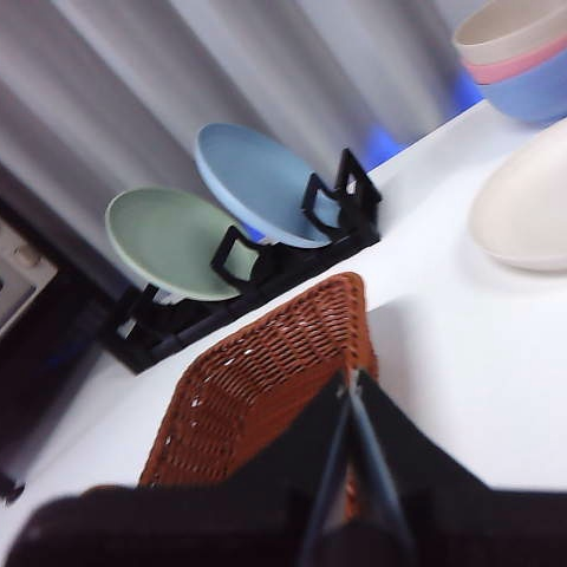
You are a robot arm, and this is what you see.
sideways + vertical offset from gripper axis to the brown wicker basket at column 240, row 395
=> Move the gripper 103 millimetres left and 205 millimetres down.
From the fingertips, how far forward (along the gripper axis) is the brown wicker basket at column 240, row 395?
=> I'd say 319 millimetres.
